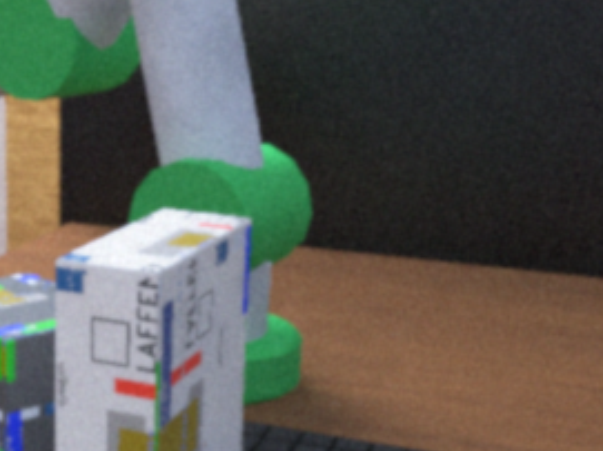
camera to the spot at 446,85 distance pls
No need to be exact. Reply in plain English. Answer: Approximately 109cm.
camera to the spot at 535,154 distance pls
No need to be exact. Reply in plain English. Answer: Approximately 108cm.
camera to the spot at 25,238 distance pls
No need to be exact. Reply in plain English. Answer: Approximately 275cm.
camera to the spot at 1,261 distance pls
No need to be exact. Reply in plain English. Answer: Approximately 104cm.
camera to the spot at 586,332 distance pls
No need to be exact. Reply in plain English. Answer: Approximately 93cm.
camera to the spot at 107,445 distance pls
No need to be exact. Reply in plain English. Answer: Approximately 39cm.
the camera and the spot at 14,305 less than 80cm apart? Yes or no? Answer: yes
